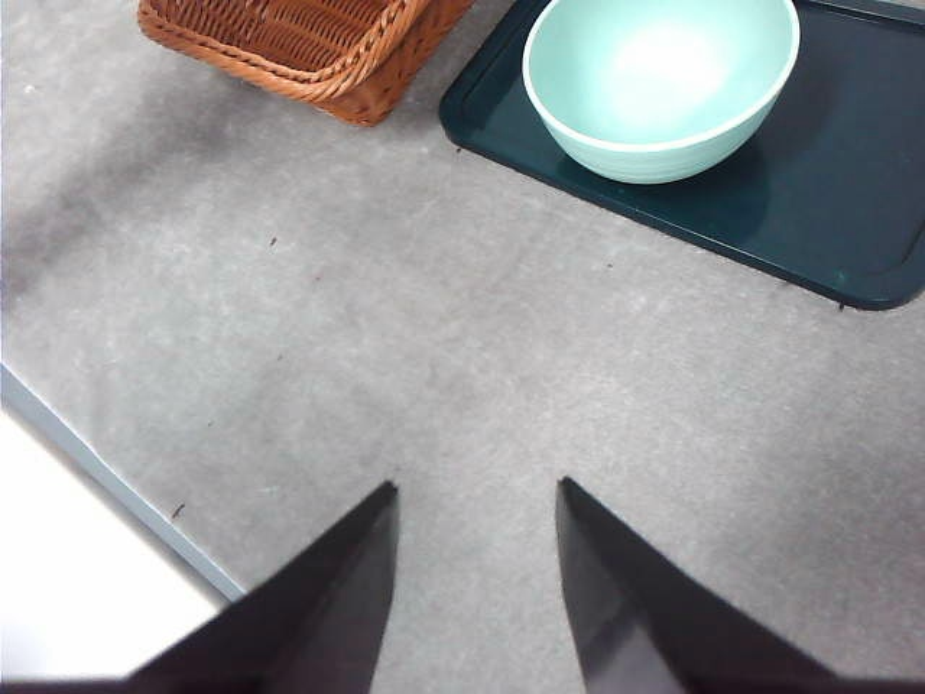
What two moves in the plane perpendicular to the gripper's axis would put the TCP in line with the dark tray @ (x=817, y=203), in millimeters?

159 millimeters to the right; 23 millimeters up

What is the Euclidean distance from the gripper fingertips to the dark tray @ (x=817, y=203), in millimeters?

259 millimeters

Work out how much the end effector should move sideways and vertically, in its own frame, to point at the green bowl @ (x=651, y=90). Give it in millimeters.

94 millimeters to the right; 73 millimeters up

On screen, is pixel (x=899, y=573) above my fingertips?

no

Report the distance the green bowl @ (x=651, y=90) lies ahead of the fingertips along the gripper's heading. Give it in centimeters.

27.1 centimeters

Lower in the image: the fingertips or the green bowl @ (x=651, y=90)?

the fingertips

